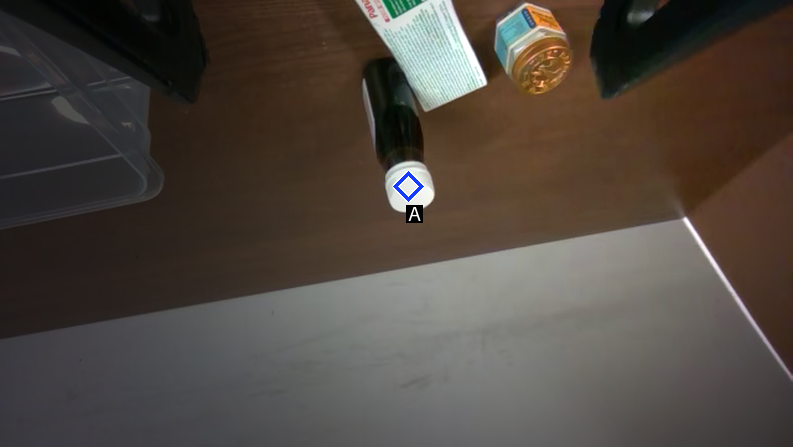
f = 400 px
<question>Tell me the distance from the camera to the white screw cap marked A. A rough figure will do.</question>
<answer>10 inches</answer>
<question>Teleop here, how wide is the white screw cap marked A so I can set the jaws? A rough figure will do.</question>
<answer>1 inch</answer>
